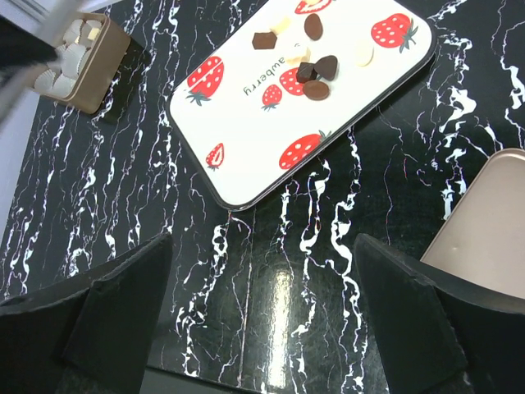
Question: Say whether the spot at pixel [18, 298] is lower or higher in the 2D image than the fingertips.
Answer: lower

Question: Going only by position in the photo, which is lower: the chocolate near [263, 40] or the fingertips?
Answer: the fingertips

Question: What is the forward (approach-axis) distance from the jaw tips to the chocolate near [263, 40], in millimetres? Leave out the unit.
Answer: 426

